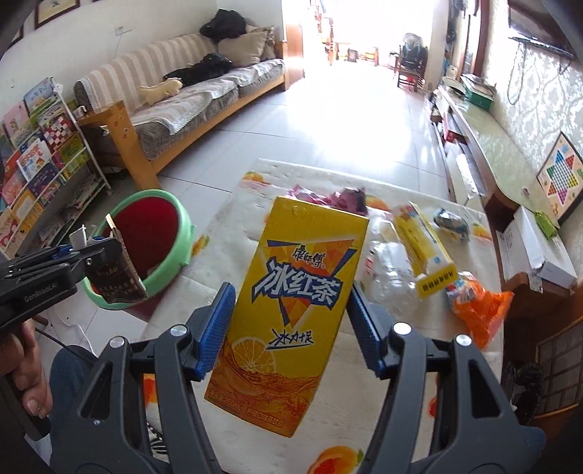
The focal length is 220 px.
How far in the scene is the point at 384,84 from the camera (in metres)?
2.436

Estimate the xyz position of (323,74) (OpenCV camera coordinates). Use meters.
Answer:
(0.476, -2.201, 2.629)

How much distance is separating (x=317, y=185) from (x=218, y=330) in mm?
368

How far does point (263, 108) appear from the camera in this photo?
1.765 metres

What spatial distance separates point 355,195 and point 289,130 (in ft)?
4.400

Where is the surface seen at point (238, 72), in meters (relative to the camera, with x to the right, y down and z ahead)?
(-0.406, -1.220, 1.417)

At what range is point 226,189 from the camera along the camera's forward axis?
3.600 feet

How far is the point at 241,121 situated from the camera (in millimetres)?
1614

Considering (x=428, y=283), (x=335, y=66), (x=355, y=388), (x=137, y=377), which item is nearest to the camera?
(x=137, y=377)

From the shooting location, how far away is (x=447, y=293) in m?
0.251

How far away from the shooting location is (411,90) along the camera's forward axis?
2.341 meters

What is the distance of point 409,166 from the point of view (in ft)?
3.897

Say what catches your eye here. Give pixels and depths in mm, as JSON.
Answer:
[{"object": "bottle", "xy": [393, 276], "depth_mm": 229}, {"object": "yellow tea carton", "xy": [294, 291], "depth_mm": 103}]

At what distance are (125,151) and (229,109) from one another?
2.749 ft

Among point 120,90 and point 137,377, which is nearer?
point 137,377

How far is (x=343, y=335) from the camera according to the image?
249 millimetres

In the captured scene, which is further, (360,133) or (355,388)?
(360,133)

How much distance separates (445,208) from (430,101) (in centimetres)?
213.5
